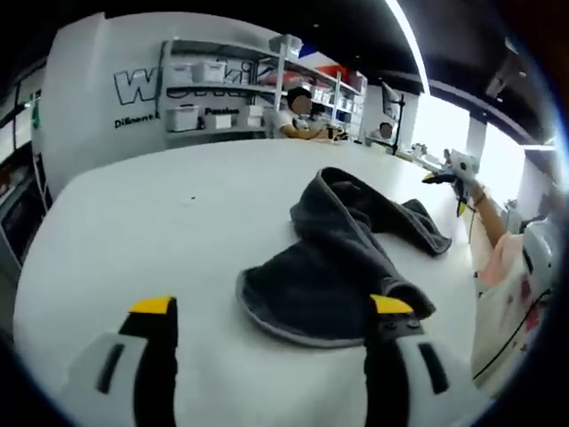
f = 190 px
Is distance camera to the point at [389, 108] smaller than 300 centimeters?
Yes.

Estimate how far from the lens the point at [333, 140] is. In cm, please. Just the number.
136.6

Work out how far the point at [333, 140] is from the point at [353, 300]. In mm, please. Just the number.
1404

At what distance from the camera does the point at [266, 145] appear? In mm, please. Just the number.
985

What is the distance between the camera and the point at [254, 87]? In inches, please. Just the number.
74.9

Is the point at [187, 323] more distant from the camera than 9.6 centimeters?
Yes.

